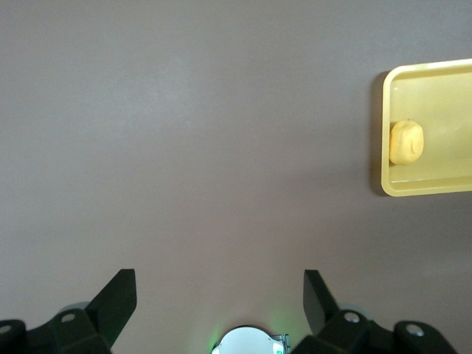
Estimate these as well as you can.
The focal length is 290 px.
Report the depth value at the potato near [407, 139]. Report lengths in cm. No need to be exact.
56 cm
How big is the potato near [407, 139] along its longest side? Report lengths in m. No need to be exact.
0.09 m
